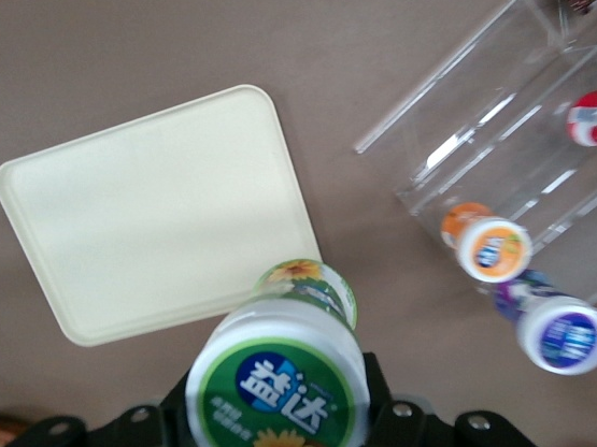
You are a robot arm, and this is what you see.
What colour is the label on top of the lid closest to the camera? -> The label is mostly green.
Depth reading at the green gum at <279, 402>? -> 4.5 inches
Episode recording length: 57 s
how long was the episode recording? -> 57 s
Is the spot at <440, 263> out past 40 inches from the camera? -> no
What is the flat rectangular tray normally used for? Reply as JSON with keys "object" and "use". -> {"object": "tray", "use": "holding or carrying items"}
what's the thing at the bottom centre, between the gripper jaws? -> a container with a round lid
